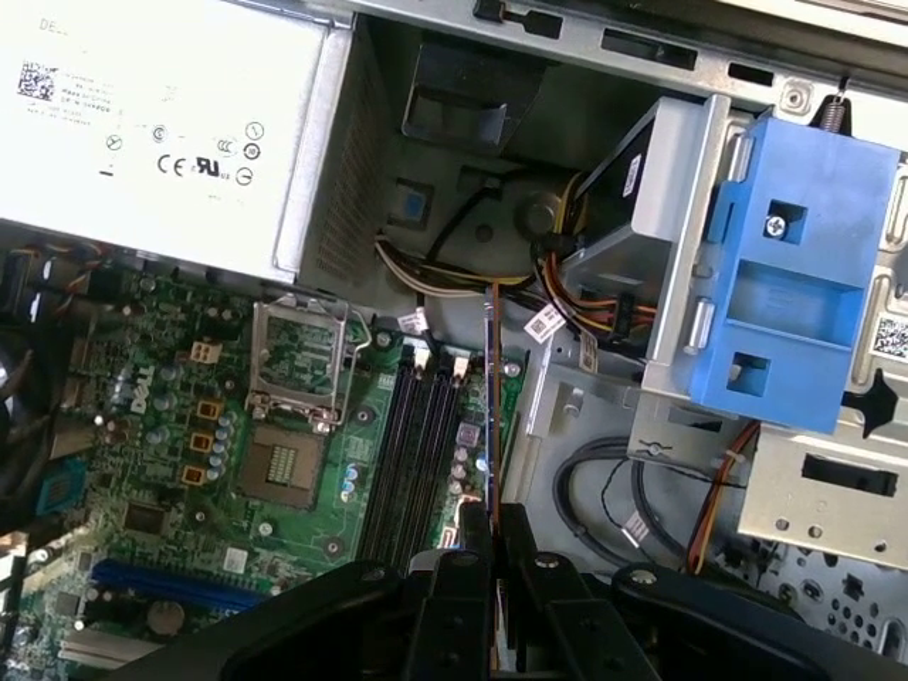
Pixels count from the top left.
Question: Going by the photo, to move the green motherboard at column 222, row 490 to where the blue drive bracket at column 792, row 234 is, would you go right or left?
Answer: right

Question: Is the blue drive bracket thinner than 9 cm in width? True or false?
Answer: True.

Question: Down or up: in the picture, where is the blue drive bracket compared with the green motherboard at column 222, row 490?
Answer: up

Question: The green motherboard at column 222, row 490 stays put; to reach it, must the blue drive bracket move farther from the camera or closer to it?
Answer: farther

